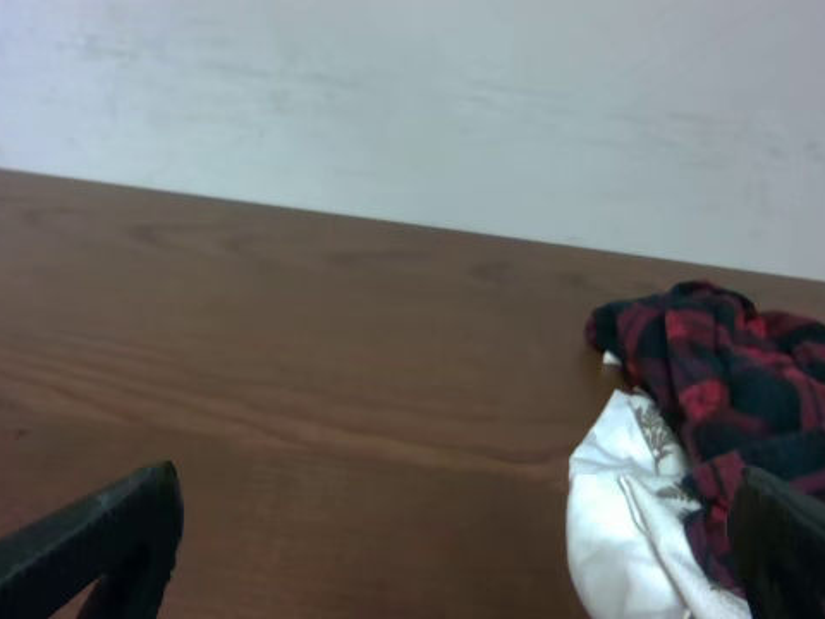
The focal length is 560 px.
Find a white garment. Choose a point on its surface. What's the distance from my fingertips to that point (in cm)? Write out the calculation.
Where the fingertips would meet: pixel (452, 511), depth ≈ 9.5 cm
White garment: pixel (640, 578), depth ≈ 25.5 cm
Forward = object depth − fingertip depth = 25.5 − 9.5 = 16.0 cm
Right of the fingertips ≈ 8.6 cm
Down from the fingertips ≈ 9.0 cm
Straight-line distance = √(forward² + right² + down²) = √(16.0² + 8.6² + 9.0²) = 20.3 cm
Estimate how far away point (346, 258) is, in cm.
53.5
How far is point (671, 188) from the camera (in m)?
0.582
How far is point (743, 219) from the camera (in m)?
0.591
